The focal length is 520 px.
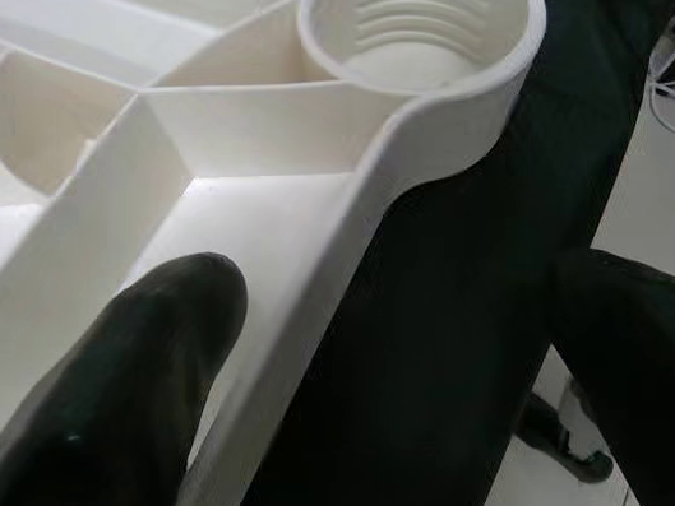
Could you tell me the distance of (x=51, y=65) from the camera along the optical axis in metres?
0.134

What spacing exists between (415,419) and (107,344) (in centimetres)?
7.2

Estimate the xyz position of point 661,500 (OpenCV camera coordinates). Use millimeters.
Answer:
(44, 33, 69)

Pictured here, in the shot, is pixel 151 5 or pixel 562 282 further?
pixel 151 5

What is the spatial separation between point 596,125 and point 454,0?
55 mm

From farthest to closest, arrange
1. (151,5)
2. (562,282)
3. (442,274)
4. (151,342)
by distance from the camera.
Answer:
(151,5)
(442,274)
(562,282)
(151,342)

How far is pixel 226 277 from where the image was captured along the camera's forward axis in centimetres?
8.6

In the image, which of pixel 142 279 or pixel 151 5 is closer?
pixel 142 279

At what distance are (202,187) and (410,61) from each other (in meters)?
0.070

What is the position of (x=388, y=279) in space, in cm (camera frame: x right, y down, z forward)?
(1.3, 0.7, 12.6)

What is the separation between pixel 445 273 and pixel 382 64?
6.4 cm

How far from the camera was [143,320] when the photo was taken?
0.068 m

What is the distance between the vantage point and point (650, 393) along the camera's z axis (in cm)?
6.8

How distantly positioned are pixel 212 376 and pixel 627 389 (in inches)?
2.43

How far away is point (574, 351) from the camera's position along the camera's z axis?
8.9 cm

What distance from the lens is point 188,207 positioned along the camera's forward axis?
0.143 meters

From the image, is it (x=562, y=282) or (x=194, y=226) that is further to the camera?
(x=194, y=226)

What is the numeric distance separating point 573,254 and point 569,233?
4.0cm

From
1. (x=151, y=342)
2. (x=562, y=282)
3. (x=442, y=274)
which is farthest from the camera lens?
(x=442, y=274)

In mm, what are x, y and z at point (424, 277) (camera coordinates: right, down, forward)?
(22, 6, 127)

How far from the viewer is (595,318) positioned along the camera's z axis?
0.082 meters

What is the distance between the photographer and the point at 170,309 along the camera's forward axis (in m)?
0.072

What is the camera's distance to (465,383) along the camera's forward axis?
0.116 m
